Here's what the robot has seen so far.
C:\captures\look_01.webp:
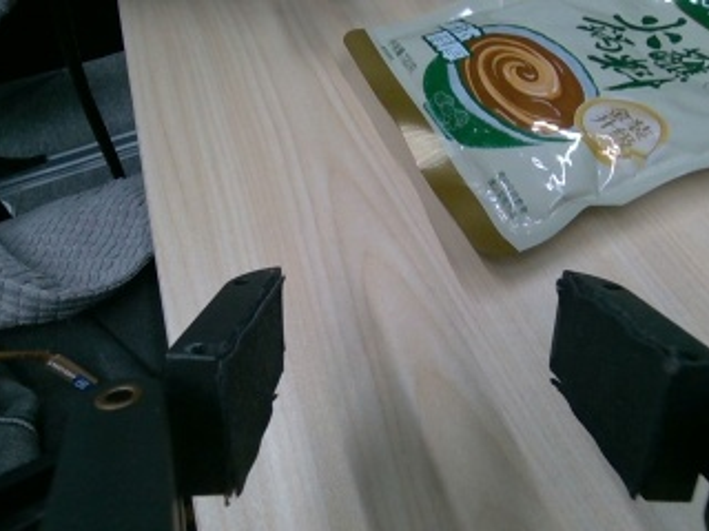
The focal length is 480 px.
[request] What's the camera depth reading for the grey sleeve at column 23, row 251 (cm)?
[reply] 28.7
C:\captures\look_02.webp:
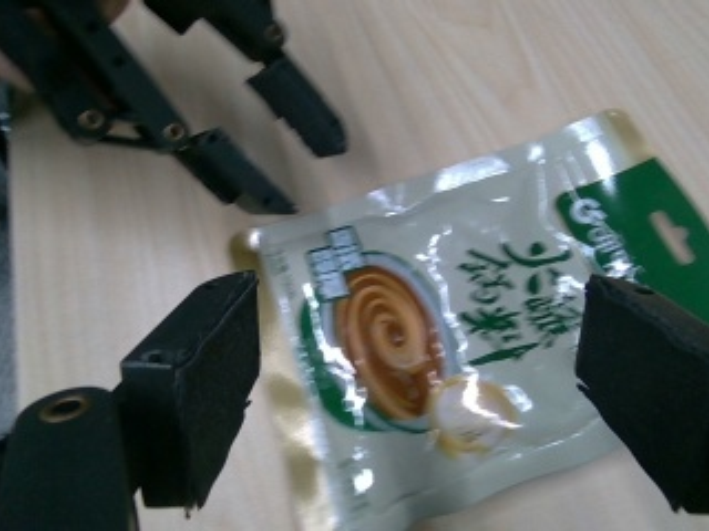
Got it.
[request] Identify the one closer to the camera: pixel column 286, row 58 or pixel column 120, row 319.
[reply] pixel column 286, row 58
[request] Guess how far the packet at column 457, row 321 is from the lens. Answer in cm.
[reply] 19.0
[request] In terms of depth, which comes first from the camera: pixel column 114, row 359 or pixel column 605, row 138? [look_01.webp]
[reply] pixel column 605, row 138
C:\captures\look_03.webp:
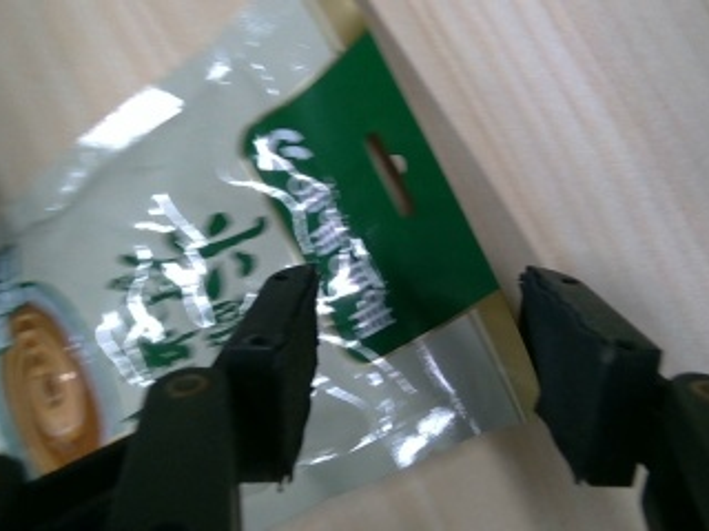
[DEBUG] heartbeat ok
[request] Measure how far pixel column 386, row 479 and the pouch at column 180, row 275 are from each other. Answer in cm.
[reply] 8.4
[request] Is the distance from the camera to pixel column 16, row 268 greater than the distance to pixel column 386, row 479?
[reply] yes
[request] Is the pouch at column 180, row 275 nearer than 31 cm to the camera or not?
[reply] yes
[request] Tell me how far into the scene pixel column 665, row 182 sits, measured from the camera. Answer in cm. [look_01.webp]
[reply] 15.8
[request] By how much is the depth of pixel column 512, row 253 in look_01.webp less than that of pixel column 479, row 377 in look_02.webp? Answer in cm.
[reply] 3.3
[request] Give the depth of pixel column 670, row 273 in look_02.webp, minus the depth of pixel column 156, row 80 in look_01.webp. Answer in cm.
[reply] -3.3
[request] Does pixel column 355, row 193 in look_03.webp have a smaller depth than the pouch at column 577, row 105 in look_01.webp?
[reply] yes
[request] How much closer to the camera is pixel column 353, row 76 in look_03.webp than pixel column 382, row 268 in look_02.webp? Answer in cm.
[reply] 7.3
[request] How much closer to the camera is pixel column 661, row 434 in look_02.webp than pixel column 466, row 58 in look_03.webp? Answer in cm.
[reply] 4.9
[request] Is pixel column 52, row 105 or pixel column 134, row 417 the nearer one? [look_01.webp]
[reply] pixel column 134, row 417
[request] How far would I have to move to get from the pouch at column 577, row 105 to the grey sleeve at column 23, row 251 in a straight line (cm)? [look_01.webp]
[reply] 30.3
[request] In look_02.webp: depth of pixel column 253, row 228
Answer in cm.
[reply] 21.5
